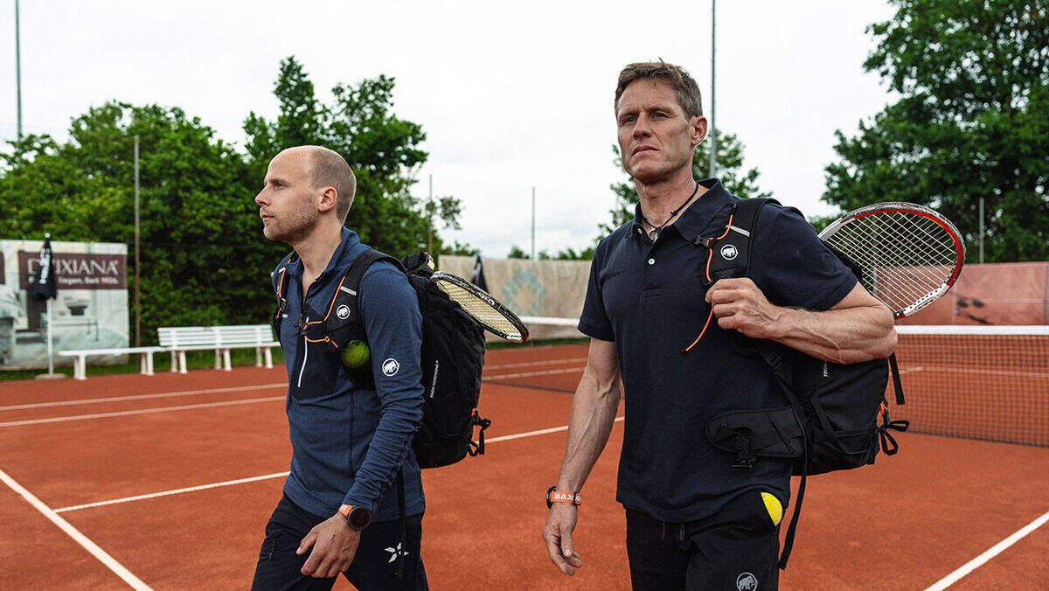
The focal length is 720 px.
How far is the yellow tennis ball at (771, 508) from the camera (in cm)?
182.3
